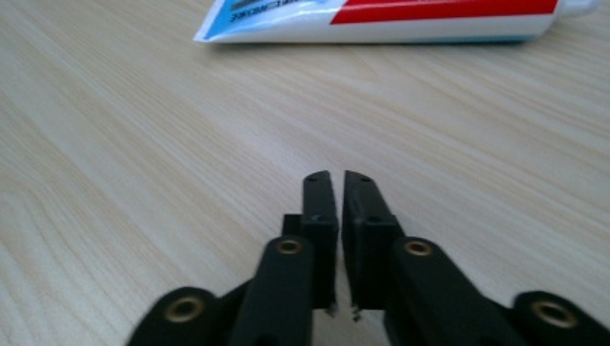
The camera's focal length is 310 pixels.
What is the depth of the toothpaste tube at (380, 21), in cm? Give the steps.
Physical size ≈ 18.7 cm
Opposite edges: (205, 21), (553, 21)
Size in the image = 553 - 205 = 348 px
Distance from the camera = focal length * physical size / size in the image = 310 * 18.7 / 348 = 16.7 cm
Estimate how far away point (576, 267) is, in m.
0.115
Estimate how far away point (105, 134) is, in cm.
15.7
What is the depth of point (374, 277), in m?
0.075
